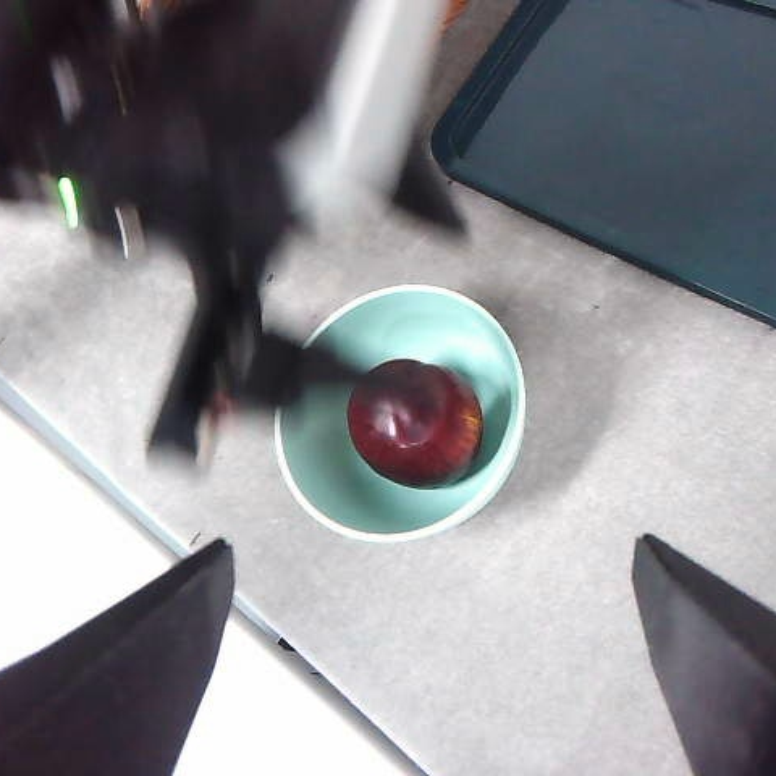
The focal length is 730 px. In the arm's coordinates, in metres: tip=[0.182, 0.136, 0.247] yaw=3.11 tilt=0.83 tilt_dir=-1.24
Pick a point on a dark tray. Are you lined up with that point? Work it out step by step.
Dark tray: at (712, 146)
Spot straight below the gripper: (618, 642)
Error right in the image ≈ 0.068 m
Error up in the image ≈ 0.236 m
Image right, in the arm's axes = (cos(yaw), sin(yaw)) = (cos(3.11), sin(3.11)) = (-1.000, 0.032)
Image up, in the arm's axes = (-sin(yaw), cos(yaw)) = (-0.032, -1.000)
Move = error right × image right + error up × image up = 0.068 × (-1.000, 0.032) + 0.236 × (-0.032, -1.000) = (-0.076, -0.234) m
Goal = tip + move = (0.182, 0.136) + (-0.076, -0.234) = (0.106, -0.098) m
Length of the move = √((-0.076)² + (-0.234)²) = 0.246 m
Lined up (within 0.02 m)? 0.246 ≥ 0.02, so no
